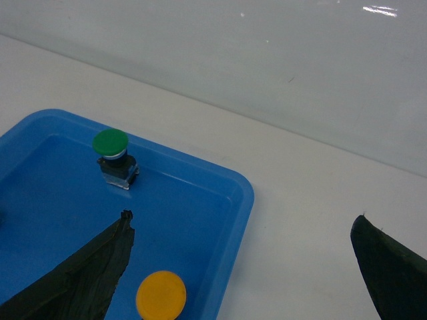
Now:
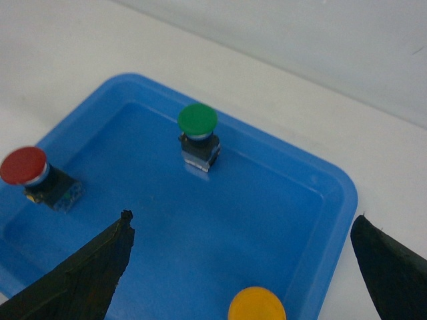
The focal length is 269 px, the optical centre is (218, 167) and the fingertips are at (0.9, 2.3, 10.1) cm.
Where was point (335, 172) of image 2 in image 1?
[236, 177]
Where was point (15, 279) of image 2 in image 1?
out of view
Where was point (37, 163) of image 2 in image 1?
out of view
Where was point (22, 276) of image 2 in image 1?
out of view
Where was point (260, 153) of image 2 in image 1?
[175, 168]
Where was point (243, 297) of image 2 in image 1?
[148, 280]
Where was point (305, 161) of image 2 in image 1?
[212, 171]
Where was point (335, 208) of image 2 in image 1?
[237, 206]
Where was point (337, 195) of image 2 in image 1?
[239, 196]
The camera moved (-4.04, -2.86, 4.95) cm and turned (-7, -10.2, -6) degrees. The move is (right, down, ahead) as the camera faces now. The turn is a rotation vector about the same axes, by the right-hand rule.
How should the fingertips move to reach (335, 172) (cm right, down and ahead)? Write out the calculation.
Match in image 1: (236, 177)
Lens distortion: small
Without the rotation = (236, 177) rotated by (7, 10.2, 6) degrees = (286, 148)
Disparity in x = 286 - 335 = -49 px
Pixels from centre = 286 - 218 = 68 px
Depth = (focal length × move right - pixels from centre × move ahead) / disparity = (269 × (-4.04) - 68 × 4.95) / (-49) = (-1086.76 - 336.6) / (-49) = -1423.36 / (-49) = 29.0 cm
Right of the camera = (x - centre x) × depth / focal length = (335 - 218) × 29.0 / 269 = 12.6 cm
Down from the camera = (y - centre y) × depth / focal length = (172 - 167) × 29.0 / 269 = 0.5 cm
Offset = (right, down, depth) - fingertips = (12.6, 0.5, 29.0) - (0.9, 2.3, 10.1) = (11.7, -1.8, 18.9) cm
Would closing now pinch that exact spot? no
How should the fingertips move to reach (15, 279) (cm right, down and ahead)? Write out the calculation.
Match in image 1: out of view, so can't triangulate
Estimated depth ≈ 23.0 cm
Right of the camera = (x - centre x) × depth / focal length = (15 - 218) × 23.0 / 269 = -17.4 cm
Down from the camera = (y - centre y) × depth / focal length = (279 - 167) × 23.0 / 269 = 9.6 cm
Offset = (right, down, depth) - fingertips = (-17.4, 9.6, 23.0) - (0.9, 2.3, 10.1) = (-18.3, 7.3, 12.9) cm
Would closing now pinch that exact spot? no
